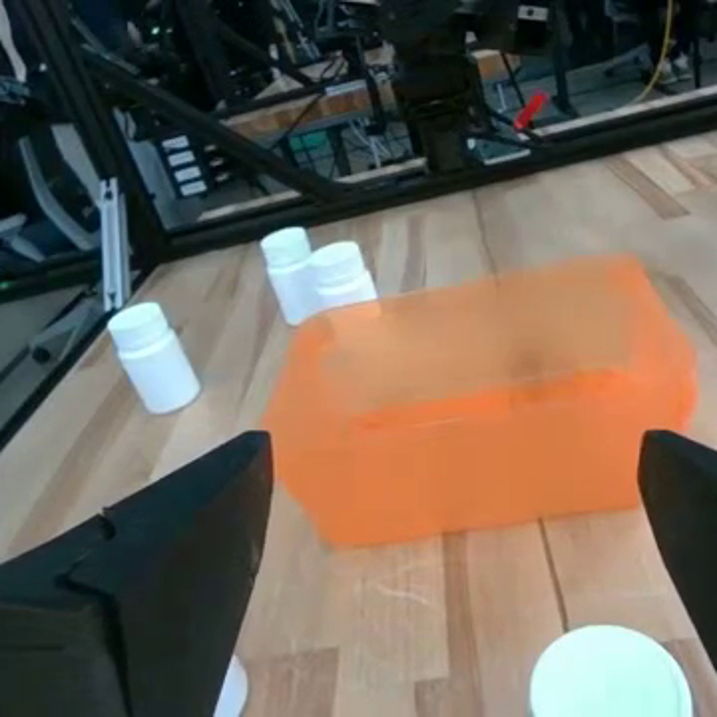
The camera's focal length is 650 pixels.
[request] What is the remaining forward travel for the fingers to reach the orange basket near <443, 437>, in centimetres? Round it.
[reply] Looking down the gripper's axis, the fingertips are behind the orange basket near <443, 437> by 13 cm.
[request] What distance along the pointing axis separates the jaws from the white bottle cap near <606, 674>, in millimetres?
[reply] Along the tool axis, the white bottle cap near <606, 674> sits beyond the tool tip by 20 mm.
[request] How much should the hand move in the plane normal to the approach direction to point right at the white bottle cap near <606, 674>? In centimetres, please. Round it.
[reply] Aligning the claw with the white bottle cap near <606, 674> in the gripper frame takes 4 cm to the right and 7 cm down.
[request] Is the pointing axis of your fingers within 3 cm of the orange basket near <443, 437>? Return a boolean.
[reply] False
